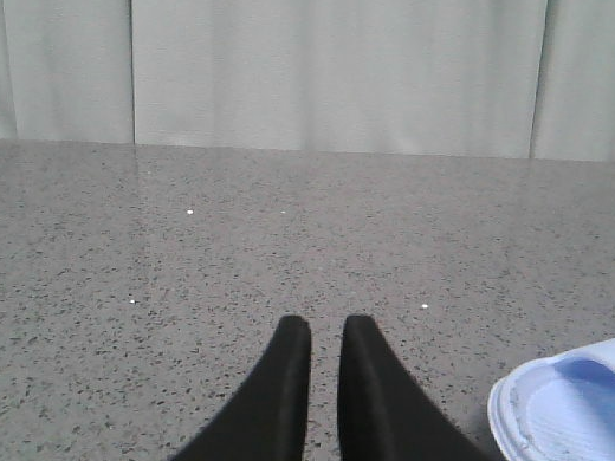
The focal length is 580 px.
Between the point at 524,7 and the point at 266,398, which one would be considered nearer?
the point at 266,398

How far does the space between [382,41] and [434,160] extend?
13.7 cm

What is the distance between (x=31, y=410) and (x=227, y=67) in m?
0.420

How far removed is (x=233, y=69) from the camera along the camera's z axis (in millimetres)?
594

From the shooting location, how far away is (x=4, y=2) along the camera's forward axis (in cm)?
55.5

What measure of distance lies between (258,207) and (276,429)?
39.7 cm

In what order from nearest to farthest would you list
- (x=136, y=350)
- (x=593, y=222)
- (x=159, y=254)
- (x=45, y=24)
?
(x=136, y=350)
(x=159, y=254)
(x=593, y=222)
(x=45, y=24)

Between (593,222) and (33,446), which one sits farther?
(593,222)

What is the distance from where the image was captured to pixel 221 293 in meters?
0.340

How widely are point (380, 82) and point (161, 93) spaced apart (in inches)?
9.08

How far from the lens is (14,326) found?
0.304 meters

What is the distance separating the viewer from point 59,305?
0.324m

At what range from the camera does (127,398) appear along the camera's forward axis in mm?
258

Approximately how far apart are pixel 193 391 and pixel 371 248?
0.590 feet

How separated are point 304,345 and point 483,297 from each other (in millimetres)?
272

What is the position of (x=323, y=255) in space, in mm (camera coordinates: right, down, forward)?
(11, 17, 390)

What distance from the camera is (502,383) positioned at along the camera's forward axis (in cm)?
23.6

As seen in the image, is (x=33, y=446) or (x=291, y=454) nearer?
(x=291, y=454)

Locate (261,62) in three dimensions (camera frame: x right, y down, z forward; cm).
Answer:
(-4.7, -17.5, 59.6)

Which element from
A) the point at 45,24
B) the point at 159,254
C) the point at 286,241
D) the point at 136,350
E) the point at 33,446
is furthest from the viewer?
the point at 45,24

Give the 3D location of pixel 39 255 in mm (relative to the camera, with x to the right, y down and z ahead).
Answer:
(-168, 15, 377)

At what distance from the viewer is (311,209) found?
468mm

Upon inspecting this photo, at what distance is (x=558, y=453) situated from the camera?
20.6 cm
